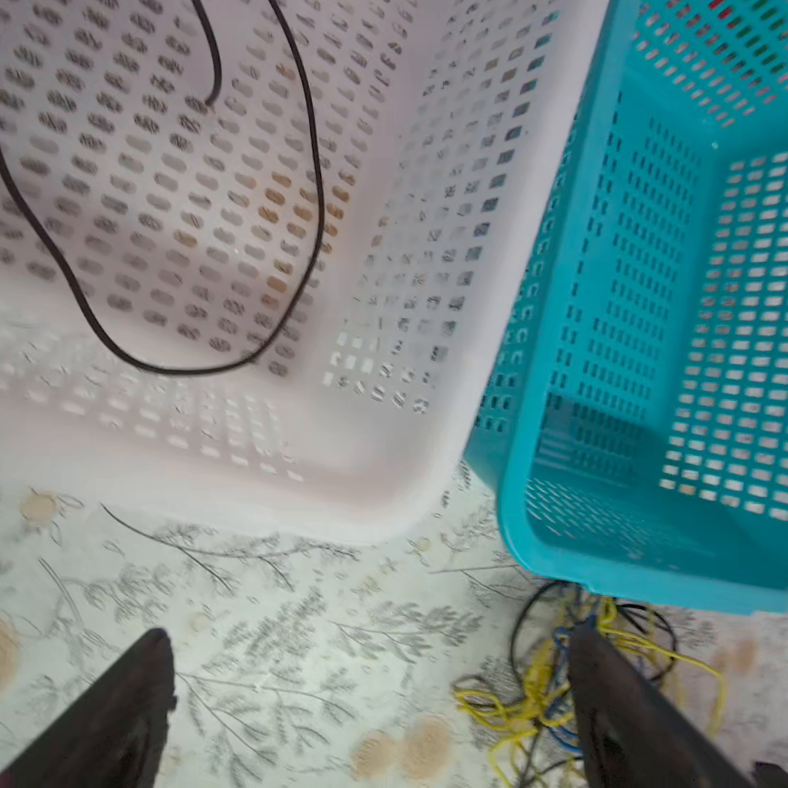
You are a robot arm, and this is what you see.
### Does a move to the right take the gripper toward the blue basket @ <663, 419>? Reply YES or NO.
YES

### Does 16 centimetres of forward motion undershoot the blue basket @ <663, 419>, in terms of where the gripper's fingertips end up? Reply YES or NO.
YES

